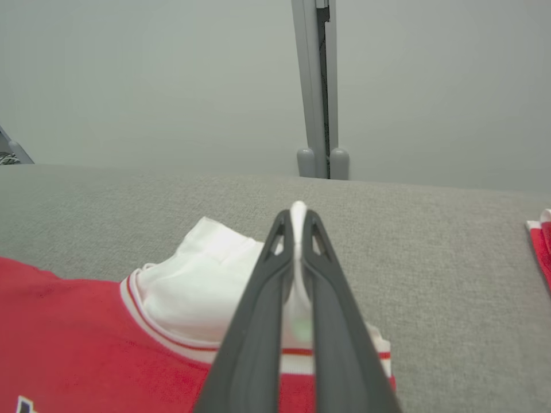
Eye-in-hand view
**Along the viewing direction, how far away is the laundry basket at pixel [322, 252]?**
not in view

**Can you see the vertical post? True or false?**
true

